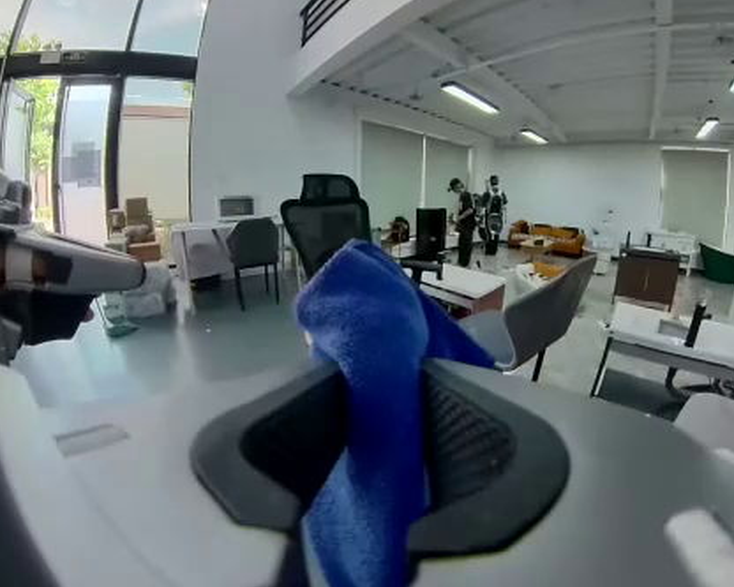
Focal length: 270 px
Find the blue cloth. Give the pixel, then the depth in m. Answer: <373, 436>, 0.1 m
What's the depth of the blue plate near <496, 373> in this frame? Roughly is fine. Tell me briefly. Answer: I can't spot any blue plate.
